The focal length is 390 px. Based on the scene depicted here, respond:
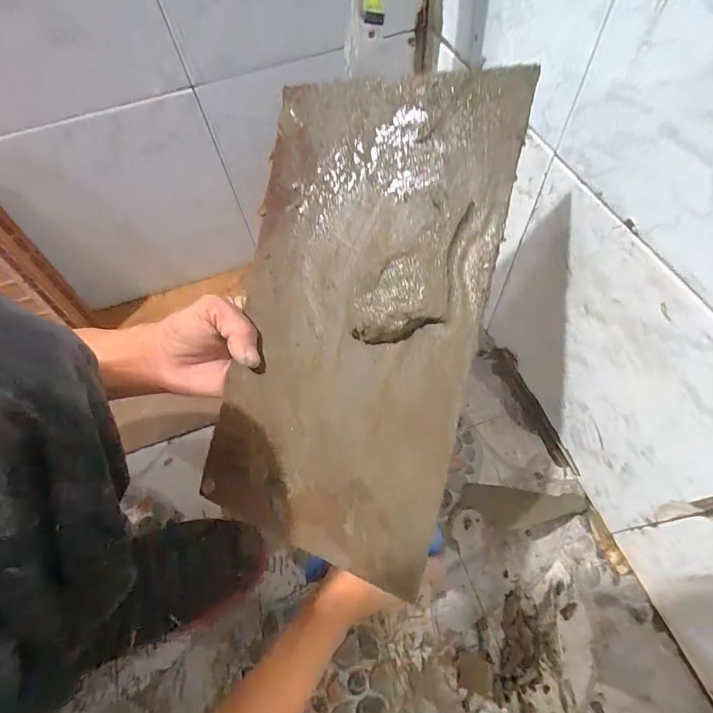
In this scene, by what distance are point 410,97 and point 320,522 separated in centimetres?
32.0

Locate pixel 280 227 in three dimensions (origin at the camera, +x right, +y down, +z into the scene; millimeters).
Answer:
(-64, -108, 330)

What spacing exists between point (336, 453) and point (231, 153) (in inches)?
21.11

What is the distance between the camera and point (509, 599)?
1.457 feet

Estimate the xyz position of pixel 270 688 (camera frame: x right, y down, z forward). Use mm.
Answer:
(-65, 249, 294)

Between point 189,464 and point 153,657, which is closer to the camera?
point 153,657

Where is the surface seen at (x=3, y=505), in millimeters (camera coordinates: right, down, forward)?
(-155, 65, 172)

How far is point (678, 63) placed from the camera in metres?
0.239

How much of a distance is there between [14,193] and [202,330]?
0.404 m

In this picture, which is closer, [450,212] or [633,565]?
[450,212]

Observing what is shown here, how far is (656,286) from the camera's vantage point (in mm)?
302

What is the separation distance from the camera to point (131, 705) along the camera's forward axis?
416 millimetres

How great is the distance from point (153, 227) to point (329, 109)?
403 millimetres

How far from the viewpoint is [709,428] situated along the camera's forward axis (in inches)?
11.53

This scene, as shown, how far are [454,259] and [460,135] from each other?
0.089 m

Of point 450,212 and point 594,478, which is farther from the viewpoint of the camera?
point 594,478

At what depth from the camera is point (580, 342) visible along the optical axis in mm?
406

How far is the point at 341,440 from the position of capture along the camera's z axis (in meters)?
0.292

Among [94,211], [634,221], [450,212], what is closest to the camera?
[450,212]

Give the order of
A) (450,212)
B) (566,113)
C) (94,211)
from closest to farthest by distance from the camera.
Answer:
1. (450,212)
2. (566,113)
3. (94,211)

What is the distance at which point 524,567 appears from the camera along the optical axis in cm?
45.9

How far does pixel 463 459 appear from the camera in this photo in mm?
523

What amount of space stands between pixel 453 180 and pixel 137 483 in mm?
548
